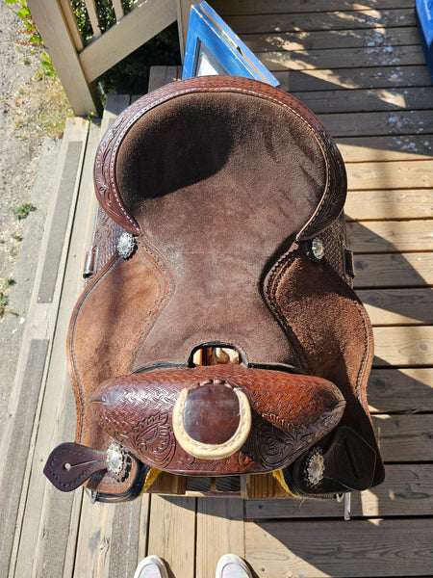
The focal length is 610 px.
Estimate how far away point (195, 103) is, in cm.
88.2
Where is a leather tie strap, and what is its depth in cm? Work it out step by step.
Pixel: (73, 465)
Opposite edges: (44, 473), (106, 455)
Span in the image = √((106 − 44)² + (473 − 455)²) = 65 px
Actual span ≈ 8.4 cm
Distance = focal length × actual span ÷ span in the image = 610 × 8.4 ÷ 65 = 78.8 cm
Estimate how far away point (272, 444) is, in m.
0.693
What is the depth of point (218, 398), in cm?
66.4
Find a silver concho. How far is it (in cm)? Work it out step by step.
Pixel: (314, 467)
Opposite edges: (311, 486), (317, 448)
Span in the image = √((317 − 311)² + (486 − 448)²) = 38 px
Actual span ≈ 5.2 cm
Distance = focal length × actual span ÷ span in the image = 610 × 5.2 ÷ 38 = 83.5 cm
